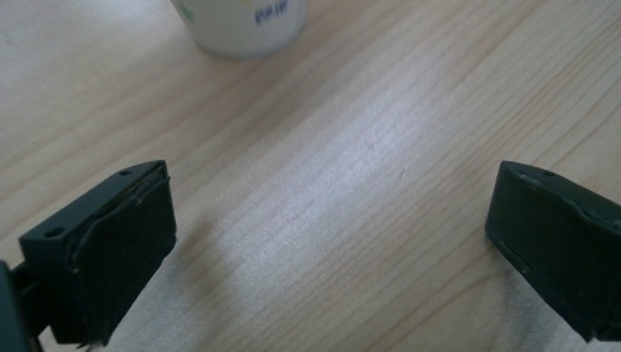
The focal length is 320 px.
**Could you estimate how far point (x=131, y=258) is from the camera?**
It's about 6.9 cm away.

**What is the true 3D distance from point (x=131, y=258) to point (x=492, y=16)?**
Best guess: 16.1 cm.

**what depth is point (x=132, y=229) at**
About 7.0 cm.

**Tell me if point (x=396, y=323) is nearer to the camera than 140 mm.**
yes

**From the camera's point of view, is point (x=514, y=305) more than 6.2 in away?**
no

